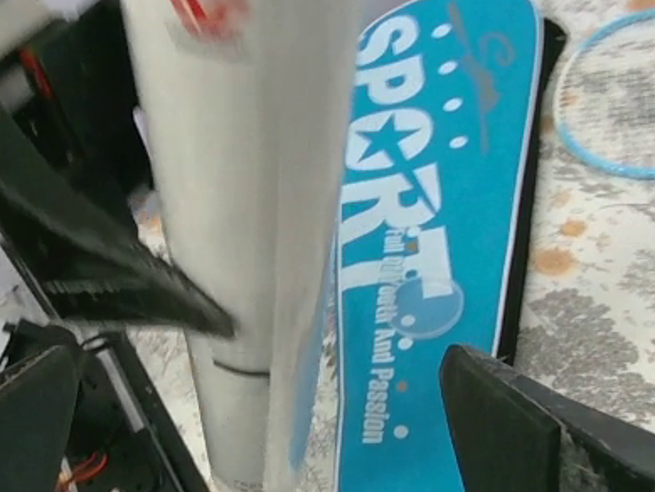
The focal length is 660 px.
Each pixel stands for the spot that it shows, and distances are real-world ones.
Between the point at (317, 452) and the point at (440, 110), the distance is 0.393 m.
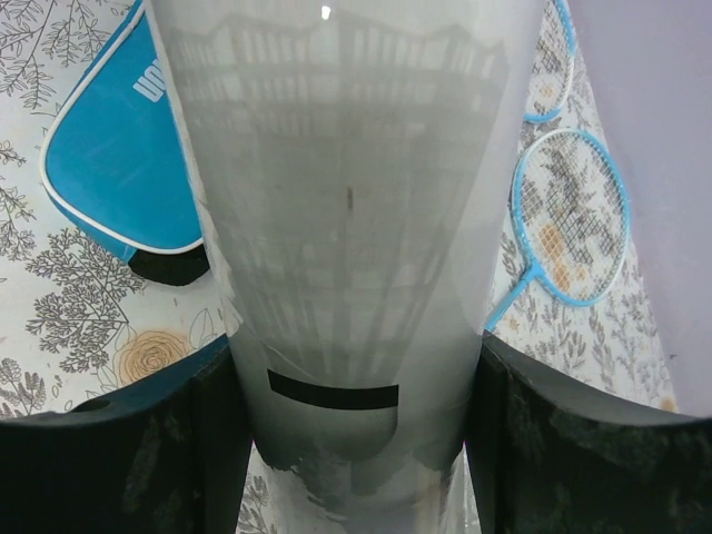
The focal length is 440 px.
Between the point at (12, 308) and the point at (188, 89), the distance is 0.232 m.
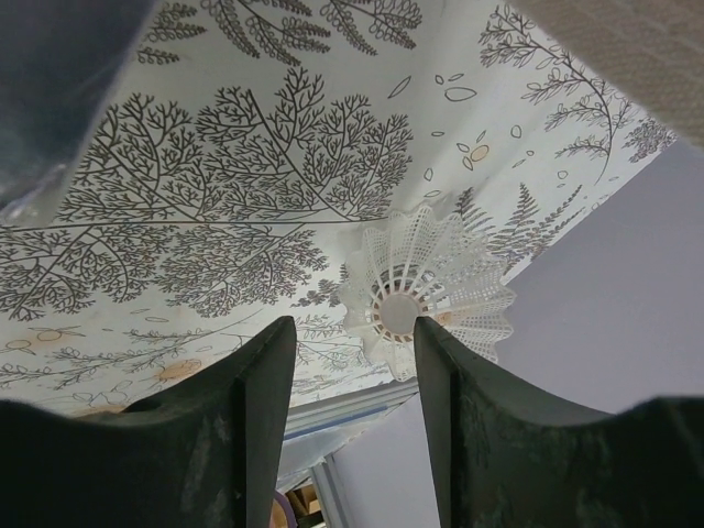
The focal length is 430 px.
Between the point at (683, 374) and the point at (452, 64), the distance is 0.257 m.
